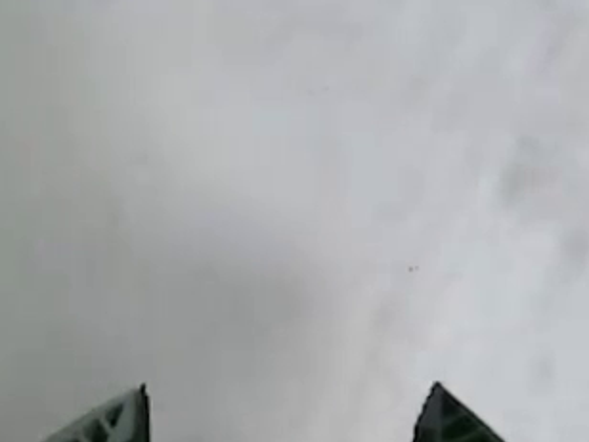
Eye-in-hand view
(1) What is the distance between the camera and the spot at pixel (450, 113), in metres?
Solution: About 0.161 m.
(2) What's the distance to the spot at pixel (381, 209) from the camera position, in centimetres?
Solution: I'd say 15.9 cm.
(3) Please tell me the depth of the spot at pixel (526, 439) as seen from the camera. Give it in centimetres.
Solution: Roughly 15.1 cm from the viewpoint.
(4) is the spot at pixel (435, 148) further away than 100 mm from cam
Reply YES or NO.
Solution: YES.
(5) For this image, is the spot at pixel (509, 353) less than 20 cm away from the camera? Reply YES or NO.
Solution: YES.
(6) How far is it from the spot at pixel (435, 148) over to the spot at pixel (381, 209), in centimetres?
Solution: approx 1.4 cm
